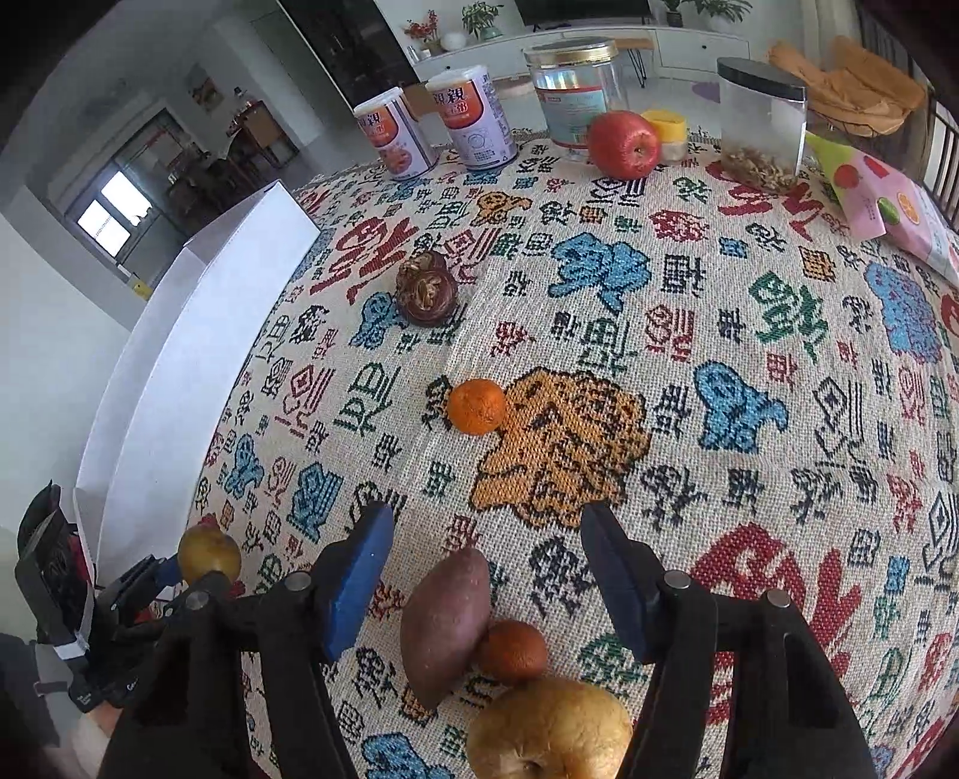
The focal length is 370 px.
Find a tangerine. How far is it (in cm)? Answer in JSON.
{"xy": [476, 406], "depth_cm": 19.3}
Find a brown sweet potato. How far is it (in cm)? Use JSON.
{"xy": [443, 620], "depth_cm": 13.7}
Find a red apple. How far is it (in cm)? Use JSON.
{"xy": [623, 143], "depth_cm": 22.4}
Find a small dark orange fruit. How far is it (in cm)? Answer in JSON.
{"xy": [512, 651], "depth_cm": 13.1}
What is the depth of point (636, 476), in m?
0.169
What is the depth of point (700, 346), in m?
0.185
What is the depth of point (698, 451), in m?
0.162
